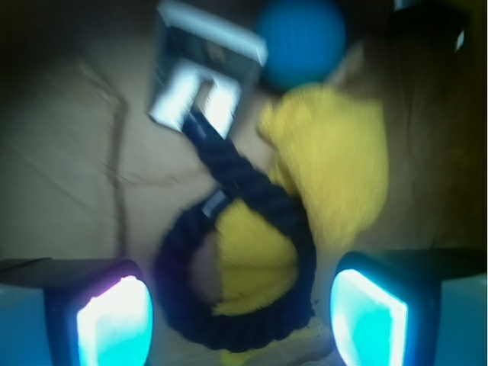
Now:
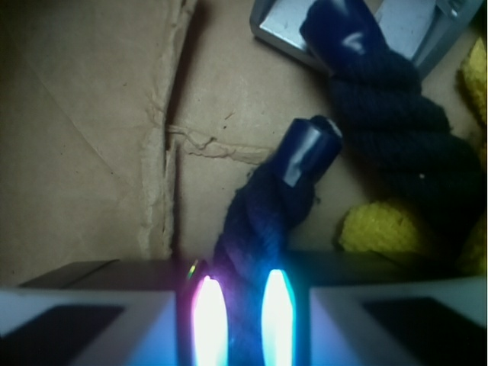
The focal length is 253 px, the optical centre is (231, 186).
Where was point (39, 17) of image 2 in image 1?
[10, 109]
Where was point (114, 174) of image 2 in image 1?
[82, 205]
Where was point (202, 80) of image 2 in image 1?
[127, 146]
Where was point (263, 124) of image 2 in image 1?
[164, 167]
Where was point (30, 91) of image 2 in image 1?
[13, 160]
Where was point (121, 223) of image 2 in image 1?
[91, 232]
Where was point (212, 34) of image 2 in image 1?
[129, 120]
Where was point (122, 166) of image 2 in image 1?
[87, 199]
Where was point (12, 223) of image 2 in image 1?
[12, 247]
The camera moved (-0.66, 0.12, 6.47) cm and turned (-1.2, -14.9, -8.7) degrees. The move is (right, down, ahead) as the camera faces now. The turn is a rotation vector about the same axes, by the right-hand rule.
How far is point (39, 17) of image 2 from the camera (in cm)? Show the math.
In image 1: (10, 109)
Lens distortion: too large to triangulate
Estimated depth ~ 7.5 cm
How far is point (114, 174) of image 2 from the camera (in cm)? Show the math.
In image 1: (82, 205)
Lens distortion: small
Without the rotation = (82, 205) rotated by (1.2, 14.9, 8.7) degrees = (160, 182)
Shift in x = 160 - 114 = 46 px
Pixels from centre = 160 - 231 = -71 px
Depth = (focal length * move right - pixels from centre * move ahead) / shift = (253 * (-0.66) - (-71) * 6.47) / 46 = (-166.98 - (-459.37)) / 46 = 292.39 / 46 = 6.4 cm
